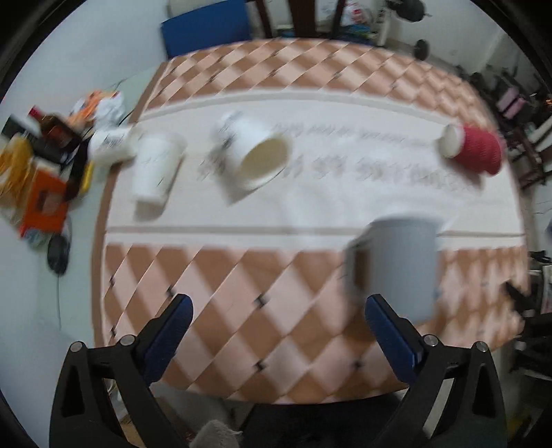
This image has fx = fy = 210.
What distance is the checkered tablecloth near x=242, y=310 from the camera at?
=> 22.5cm
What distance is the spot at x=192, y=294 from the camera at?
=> 23.2cm
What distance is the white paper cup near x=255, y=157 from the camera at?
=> 23.5cm
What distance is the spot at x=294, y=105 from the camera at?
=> 27.7cm
